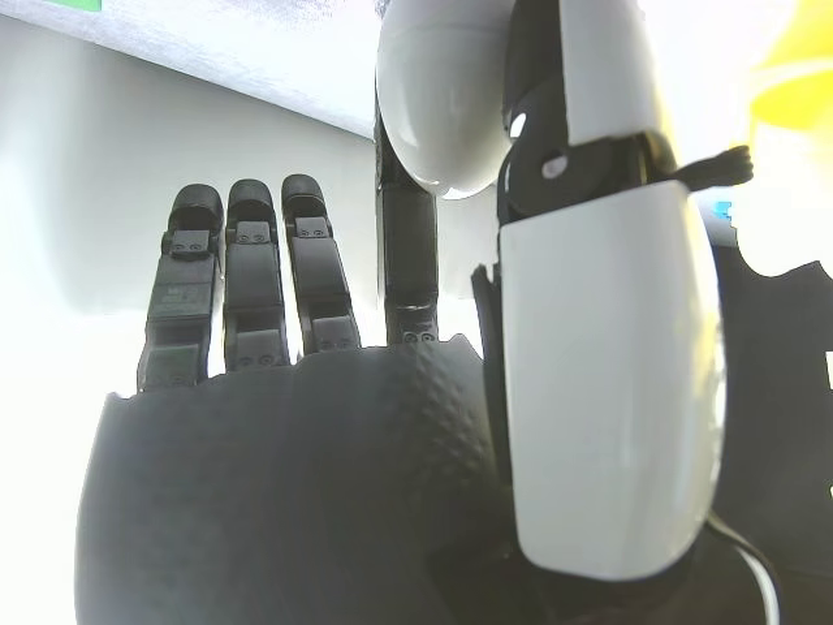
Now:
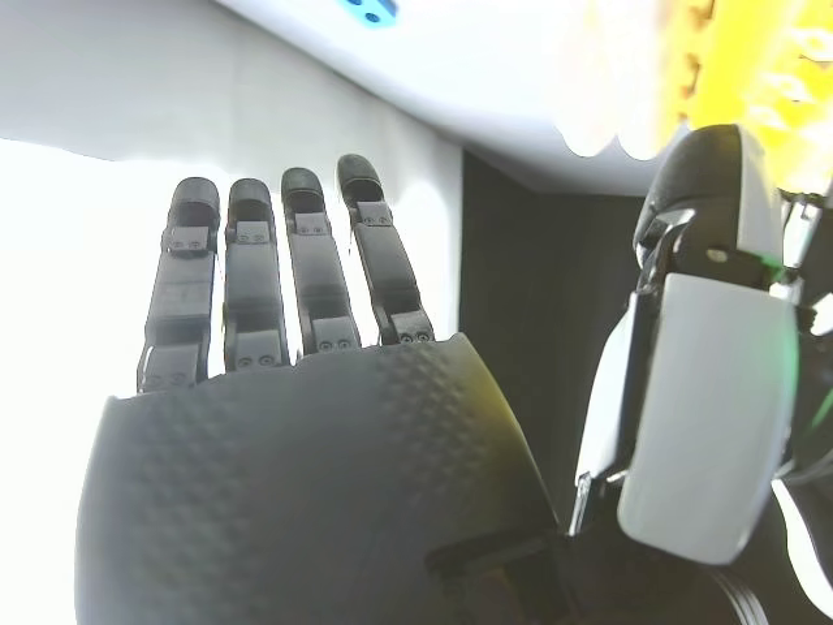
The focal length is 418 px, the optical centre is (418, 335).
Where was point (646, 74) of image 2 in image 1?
out of view
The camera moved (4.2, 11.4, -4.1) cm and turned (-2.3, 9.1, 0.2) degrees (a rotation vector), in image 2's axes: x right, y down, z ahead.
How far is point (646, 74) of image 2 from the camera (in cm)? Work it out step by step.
In image 1: out of view, so can't triangulate
Depth ≈ 20.3 cm
